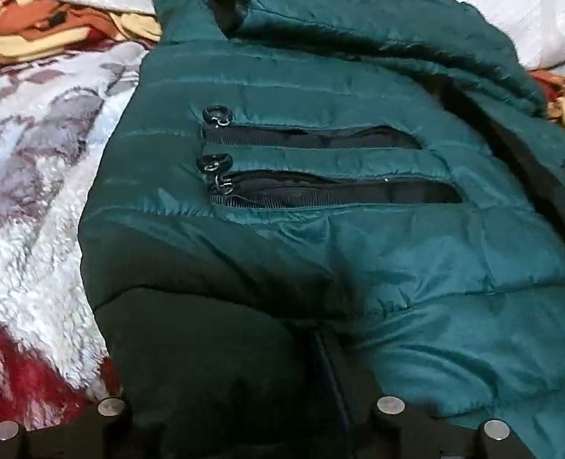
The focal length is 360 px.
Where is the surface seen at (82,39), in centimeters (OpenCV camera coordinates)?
(-21.0, -21.0, 31.0)

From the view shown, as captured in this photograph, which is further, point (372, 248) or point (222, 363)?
point (372, 248)

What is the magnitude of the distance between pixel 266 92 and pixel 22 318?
160 mm

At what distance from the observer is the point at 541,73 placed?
0.451 metres

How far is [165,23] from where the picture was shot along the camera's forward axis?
26.5 centimetres

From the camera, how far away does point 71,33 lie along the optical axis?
302 millimetres

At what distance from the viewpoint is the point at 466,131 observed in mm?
193

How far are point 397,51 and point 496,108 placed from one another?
0.330 feet

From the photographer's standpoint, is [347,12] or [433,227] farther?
[347,12]

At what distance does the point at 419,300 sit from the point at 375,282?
0.67 inches

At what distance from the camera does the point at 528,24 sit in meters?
0.421

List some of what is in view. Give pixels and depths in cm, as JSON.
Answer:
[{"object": "dark green puffer jacket", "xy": [312, 260], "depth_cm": 11.9}]

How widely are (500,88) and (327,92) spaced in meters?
0.218

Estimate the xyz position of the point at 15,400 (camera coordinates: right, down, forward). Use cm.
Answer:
(-9.3, 6.0, 9.1)

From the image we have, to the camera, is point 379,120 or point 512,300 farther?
point 379,120

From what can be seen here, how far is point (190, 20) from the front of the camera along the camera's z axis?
0.836ft

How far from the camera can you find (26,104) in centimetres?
20.7

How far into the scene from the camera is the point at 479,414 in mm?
90
